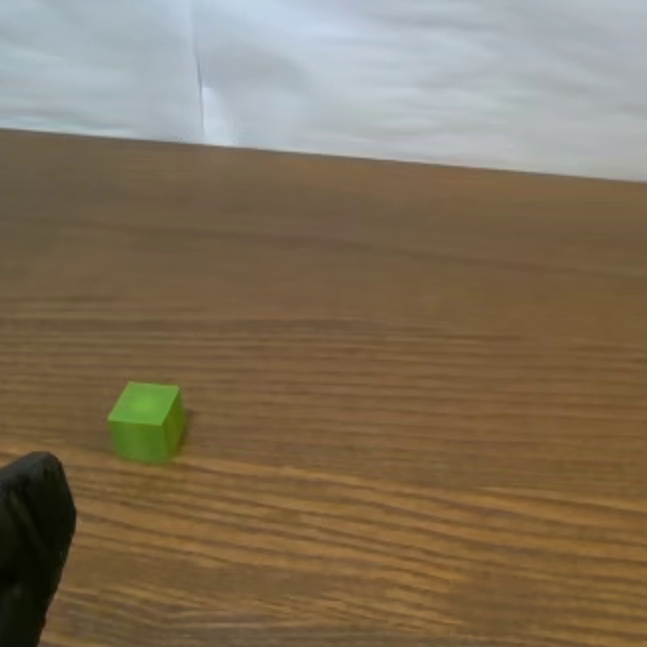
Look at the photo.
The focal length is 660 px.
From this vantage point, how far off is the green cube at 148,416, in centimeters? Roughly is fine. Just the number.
31
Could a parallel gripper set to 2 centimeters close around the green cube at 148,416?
No.
